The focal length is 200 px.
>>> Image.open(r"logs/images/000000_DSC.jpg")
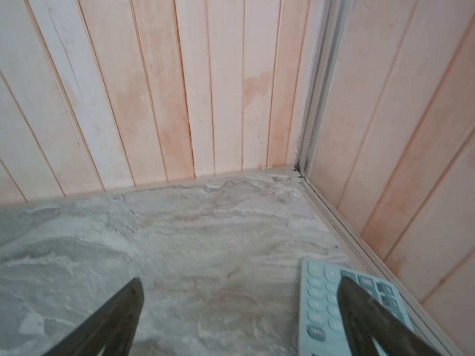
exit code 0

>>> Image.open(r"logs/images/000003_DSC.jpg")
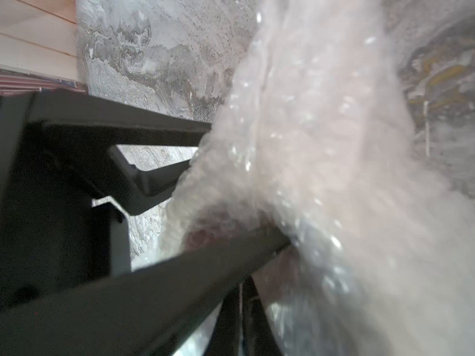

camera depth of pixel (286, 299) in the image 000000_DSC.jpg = 257 millimeters
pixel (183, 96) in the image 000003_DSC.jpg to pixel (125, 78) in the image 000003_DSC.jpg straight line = 146 millimeters
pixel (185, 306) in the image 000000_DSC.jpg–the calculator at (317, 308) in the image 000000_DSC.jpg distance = 157 millimeters
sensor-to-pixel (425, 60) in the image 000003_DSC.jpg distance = 98 millimeters
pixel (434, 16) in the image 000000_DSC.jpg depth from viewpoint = 225 millimeters
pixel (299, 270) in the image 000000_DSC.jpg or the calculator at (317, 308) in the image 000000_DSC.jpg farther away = pixel (299, 270) in the image 000000_DSC.jpg
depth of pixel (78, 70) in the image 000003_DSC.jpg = 441 millimeters
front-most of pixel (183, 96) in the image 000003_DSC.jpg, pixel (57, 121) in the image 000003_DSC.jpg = pixel (57, 121) in the image 000003_DSC.jpg
